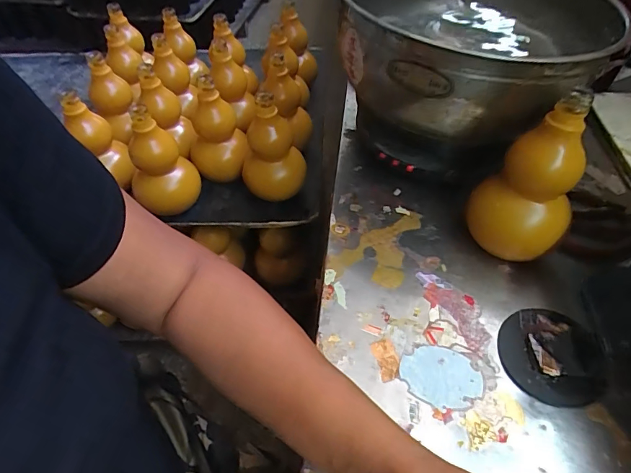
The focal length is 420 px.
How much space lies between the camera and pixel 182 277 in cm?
31.9

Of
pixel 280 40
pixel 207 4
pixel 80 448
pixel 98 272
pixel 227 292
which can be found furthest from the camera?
pixel 207 4

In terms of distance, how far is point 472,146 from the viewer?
0.464 m

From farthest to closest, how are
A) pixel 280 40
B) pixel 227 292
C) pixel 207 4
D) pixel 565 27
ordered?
pixel 207 4 → pixel 280 40 → pixel 565 27 → pixel 227 292

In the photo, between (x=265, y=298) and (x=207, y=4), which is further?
(x=207, y=4)

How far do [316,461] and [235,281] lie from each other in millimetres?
142

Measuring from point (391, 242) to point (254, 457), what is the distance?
0.886 ft

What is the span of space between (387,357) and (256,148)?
364 millimetres

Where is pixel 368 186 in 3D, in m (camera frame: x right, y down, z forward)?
(0.067, -0.063, 0.526)

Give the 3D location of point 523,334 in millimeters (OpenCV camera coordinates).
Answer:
(195, 92, 393)

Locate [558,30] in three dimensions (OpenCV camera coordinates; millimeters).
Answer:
(298, -253, 515)

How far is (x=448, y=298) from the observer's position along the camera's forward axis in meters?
0.420

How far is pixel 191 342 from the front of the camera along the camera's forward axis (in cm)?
31.4

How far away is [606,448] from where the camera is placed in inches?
13.38

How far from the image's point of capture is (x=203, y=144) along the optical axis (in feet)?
2.248

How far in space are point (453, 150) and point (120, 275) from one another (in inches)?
14.57

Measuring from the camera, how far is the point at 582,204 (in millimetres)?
513

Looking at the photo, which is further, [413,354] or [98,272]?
[413,354]

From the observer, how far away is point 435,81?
394 millimetres

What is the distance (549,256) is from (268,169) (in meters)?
0.390

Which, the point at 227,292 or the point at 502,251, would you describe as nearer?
the point at 227,292

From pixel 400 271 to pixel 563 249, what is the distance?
182 mm

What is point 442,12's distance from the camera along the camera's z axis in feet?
1.641
